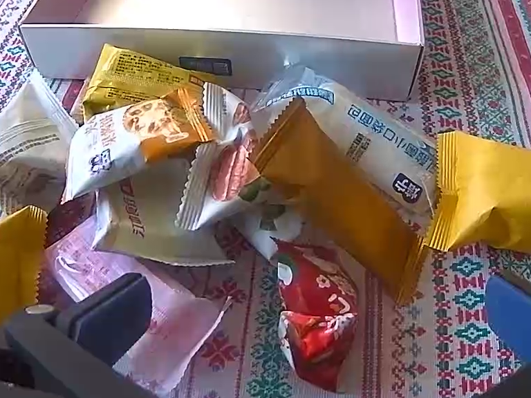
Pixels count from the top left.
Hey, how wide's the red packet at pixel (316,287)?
I'd put it at 31mm.
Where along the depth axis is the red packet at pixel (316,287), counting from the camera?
207mm.
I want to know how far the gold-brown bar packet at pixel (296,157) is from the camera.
It's roughly 218mm from the lens.
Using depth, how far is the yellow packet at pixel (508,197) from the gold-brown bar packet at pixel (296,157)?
It comes to 103mm.
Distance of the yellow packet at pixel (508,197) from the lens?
Depth: 234mm.
